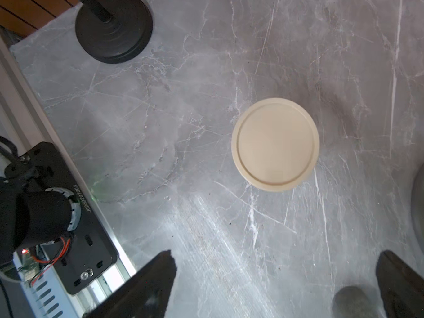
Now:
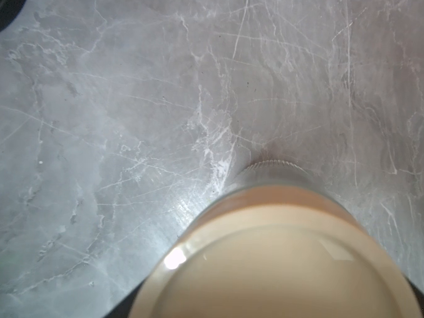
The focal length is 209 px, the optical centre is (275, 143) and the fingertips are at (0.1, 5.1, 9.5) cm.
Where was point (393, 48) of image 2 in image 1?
[343, 70]
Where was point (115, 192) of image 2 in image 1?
[185, 144]
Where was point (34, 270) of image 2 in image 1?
[135, 188]
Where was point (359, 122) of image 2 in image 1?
[325, 108]
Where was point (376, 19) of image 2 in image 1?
[333, 55]
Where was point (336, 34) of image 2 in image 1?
[311, 62]
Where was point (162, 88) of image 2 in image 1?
[216, 88]
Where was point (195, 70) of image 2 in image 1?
[234, 79]
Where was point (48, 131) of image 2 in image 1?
[152, 110]
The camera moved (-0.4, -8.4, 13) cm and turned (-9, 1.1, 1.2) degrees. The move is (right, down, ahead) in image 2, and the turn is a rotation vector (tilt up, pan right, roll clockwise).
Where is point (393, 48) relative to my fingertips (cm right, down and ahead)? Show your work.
In image 1: (343, 70)
Lens distortion: small
Corrected for the turn = (343, 70) rotated by (9, -1.1, -1.2) degrees = (341, 30)
Parallax in x = 341 − 393 = -52 px
Pixels from centre = 341 − 275 = 66 px
Depth = (focal length × move right − pixels from centre × move ahead) / parallax = (209 × (-0.4) − 66 × 13) / (-52) = (-83.6 − 858) / (-52) = -941.6 / (-52) = 18.1 cm
Right of the camera ≈ 10.2 cm
Down from the camera ≈ -7.7 cm
From the fingertips = (right, down, depth) − fingertips = (10.2, -7.7, 18.1) − (0.1, 5.1, 9.5) = (10.1, -12.8, 8.6) cm
Between the fingers? no
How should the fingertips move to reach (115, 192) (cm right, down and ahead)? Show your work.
In image 1: (185, 144)
Lens distortion: small
Corrected for the turn = (185, 144) rotated by (9, -1.1, -1.2) degrees = (179, 113)
Parallax in y = 113 − 192 = -79 px
Pixels from centre = 113 − 143 = -30 px
Depth = (focal length × move down − pixels from centre × move ahead) / parallax = (209 × (-8.4) − (-30) × 13) / (-79) = (-1755.6 − (-390)) / (-79) = -1365.6 / (-79) = 17.3 cm
Right of the camera ≈ -13.3 cm
Down from the camera ≈ 3.8 cm
From the fingertips = (right, down, depth) − fingertips = (-13.3, 3.8, 17.3) − (0.1, 5.1, 9.5) = (-13.4, -1.3, 7.8) cm
Between the fingers? no
